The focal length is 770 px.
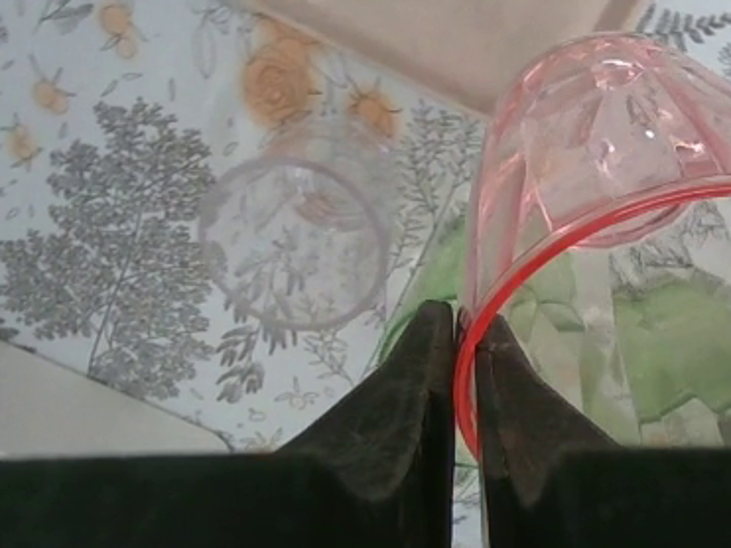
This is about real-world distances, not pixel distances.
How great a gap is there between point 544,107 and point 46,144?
0.239 meters

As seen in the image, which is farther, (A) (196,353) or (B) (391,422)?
(A) (196,353)

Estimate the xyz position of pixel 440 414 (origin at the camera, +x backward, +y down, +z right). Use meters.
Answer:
(-0.100, 0.018, 0.010)

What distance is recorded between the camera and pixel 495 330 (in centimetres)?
12.4

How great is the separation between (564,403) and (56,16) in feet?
0.943

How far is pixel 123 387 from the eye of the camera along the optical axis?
1.327 ft

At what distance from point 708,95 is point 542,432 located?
134 mm

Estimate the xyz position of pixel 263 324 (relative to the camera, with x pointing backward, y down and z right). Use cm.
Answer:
(-36.6, 2.3, -4.6)

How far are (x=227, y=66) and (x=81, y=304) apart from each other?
0.479 feet

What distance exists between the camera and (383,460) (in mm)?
78

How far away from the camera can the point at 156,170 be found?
1.107ft

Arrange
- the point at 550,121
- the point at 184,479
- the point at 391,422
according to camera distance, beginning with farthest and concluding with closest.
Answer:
the point at 550,121 > the point at 391,422 > the point at 184,479

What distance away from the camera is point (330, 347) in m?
0.365

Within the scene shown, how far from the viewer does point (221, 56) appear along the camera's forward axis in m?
0.305

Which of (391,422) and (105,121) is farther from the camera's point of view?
(105,121)

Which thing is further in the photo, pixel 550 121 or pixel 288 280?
pixel 288 280

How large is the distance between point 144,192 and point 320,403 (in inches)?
5.04

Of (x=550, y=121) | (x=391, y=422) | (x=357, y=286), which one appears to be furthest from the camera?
(x=357, y=286)

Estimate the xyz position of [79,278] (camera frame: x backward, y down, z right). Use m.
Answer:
(-0.375, 0.002, -0.131)

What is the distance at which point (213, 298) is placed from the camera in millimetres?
365

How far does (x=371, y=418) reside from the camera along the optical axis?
0.091 meters

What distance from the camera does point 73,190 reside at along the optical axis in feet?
1.154

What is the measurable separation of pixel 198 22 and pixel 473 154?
11.8cm
